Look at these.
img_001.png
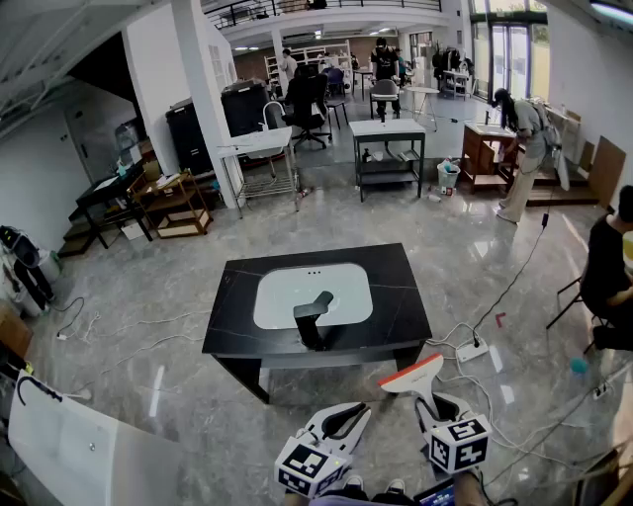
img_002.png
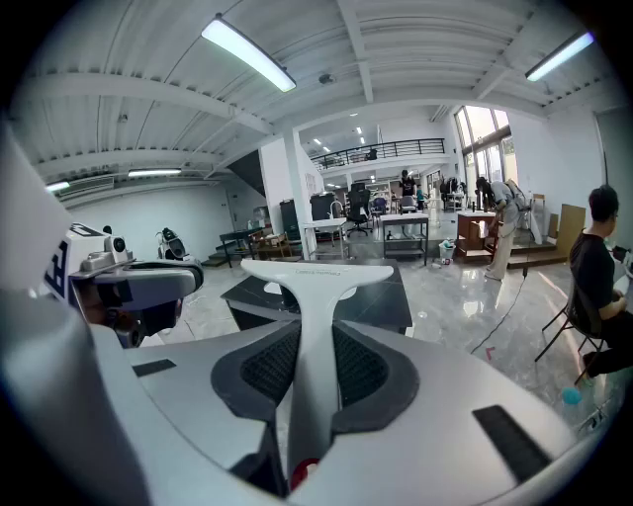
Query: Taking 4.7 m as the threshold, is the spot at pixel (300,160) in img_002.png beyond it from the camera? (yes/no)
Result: No.
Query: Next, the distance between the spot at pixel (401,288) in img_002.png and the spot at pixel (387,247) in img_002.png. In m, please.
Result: 2.18 m.
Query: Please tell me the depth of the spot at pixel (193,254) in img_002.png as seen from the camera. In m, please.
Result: 3.83 m.
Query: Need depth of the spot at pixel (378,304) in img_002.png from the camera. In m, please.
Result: 0.46 m.
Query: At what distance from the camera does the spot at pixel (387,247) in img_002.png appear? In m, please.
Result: 2.49 m.
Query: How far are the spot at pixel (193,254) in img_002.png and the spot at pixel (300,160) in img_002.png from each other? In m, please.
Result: 4.14 m.
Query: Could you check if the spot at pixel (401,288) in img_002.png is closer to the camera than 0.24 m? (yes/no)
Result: No.
